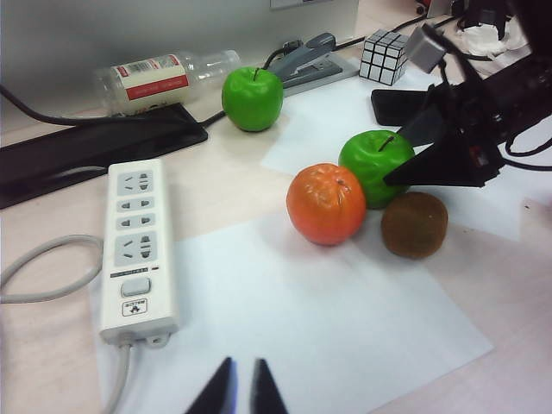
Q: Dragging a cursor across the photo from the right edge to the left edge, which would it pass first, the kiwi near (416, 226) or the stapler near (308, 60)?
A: the kiwi
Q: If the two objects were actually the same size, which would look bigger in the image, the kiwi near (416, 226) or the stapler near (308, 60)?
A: the kiwi
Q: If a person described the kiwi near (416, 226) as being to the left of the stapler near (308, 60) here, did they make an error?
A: yes
